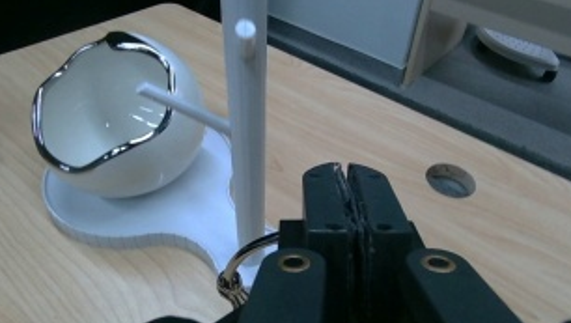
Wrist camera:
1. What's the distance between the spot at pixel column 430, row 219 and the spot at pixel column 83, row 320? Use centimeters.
About 28.7cm apart.
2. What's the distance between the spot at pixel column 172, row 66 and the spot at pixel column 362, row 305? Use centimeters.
About 27.5cm apart.
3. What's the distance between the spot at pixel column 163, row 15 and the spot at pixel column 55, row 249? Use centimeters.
About 44.8cm apart.
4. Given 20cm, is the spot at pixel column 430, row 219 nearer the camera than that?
no
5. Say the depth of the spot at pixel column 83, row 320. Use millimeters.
It's 285mm away.
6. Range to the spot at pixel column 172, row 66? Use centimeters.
31.6cm from the camera.
